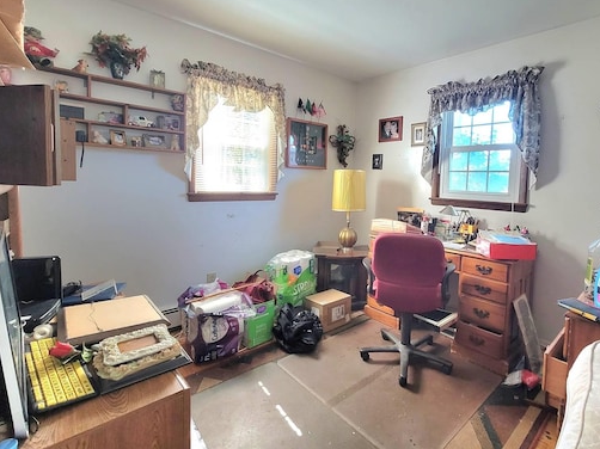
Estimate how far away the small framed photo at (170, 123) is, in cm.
249.8
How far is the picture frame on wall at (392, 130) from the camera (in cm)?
348.0
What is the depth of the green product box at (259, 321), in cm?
237.7
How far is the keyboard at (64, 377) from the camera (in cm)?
81.7
